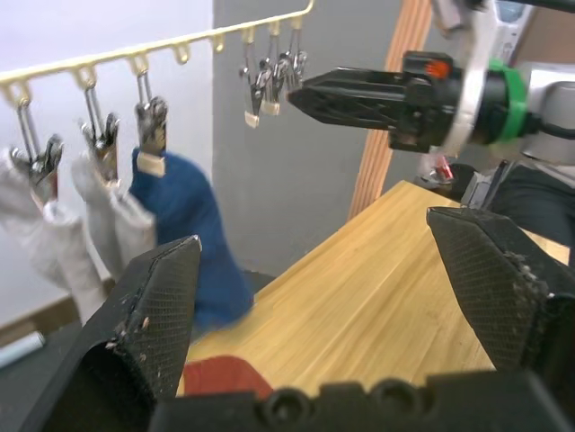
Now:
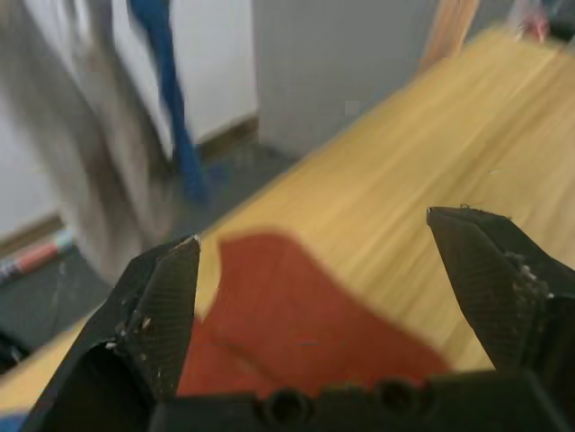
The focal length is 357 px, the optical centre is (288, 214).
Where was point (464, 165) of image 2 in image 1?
[383, 296]
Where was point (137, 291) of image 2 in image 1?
on the gripper
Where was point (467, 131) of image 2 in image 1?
[386, 267]
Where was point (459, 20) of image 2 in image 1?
[376, 178]
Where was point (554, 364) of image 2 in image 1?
on the gripper
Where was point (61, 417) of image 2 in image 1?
on the gripper
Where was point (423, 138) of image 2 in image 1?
[351, 272]
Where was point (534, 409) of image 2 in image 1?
on the gripper
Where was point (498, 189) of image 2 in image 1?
[410, 317]
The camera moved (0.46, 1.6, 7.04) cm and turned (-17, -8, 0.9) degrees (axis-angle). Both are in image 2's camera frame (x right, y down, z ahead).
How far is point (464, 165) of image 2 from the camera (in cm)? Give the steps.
In image 1: (383, 296)
Lens distortion: small
Without the rotation = (383, 296) rotated by (17, 8, -0.9) degrees = (437, 188)
Shift in x = 437 − 464 = -27 px
Pixels from centre = 437 − 288 = 149 px
Depth = (focal length × move right − pixels from centre × move ahead) ÷ shift = (357 × 0.46 − 149 × 7.04) ÷ (-27) = (164.22 − 1048.96) ÷ (-27) = -884.74 ÷ (-27) = 32.8 cm
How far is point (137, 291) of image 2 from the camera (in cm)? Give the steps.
In image 1: it moves with the camera, so can't triangulate
Estimated depth ≈ 6.9 cm
